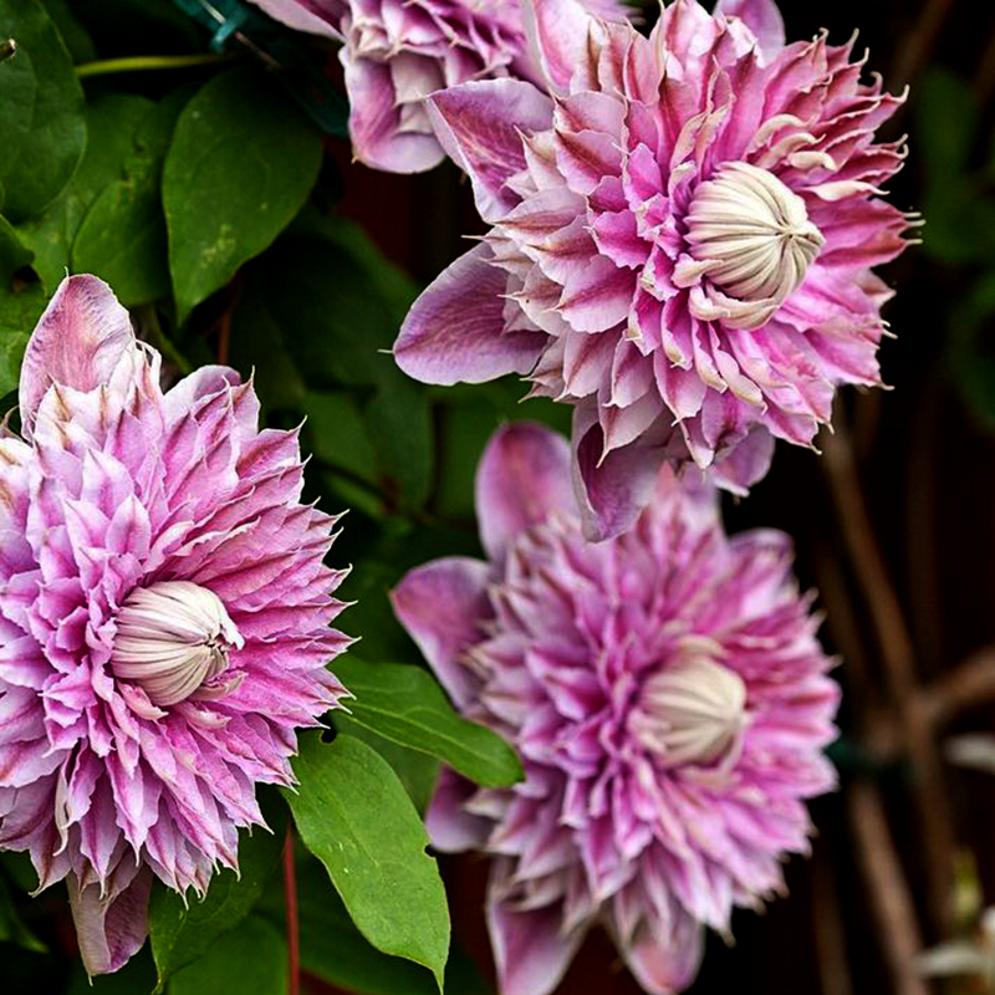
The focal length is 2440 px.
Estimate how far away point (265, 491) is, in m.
0.475
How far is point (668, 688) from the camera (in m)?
0.607
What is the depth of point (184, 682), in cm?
46.4
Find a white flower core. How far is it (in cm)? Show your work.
Position in the image: (750, 240)
Opposite edges: (736, 162), (765, 321)
Apparent span = √((765 - 736)² + (321 - 162)²) = 162 px
Real span ≈ 3.3 cm
Depth = focal length · real span / apparent span = 2440 · 3.3 / 162 = 49.7 cm
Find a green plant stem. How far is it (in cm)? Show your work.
Position in the image: (148, 64)
Opposite edges: (76, 70), (235, 56)
Apparent span = √((235 - 76)² + (70 - 56)²) = 160 px
Real span ≈ 3.7 cm
Depth = focal length · real span / apparent span = 2440 · 3.7 / 160 = 56.4 cm
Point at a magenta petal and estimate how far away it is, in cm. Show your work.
Position in the image: (75, 343)
Opposite edges: (21, 422), (112, 291)
Apparent span = √((112 - 21)² + (422 - 291)²) = 160 px
Real span ≈ 3.1 cm
Depth = focal length · real span / apparent span = 2440 · 3.1 / 160 = 47.3 cm
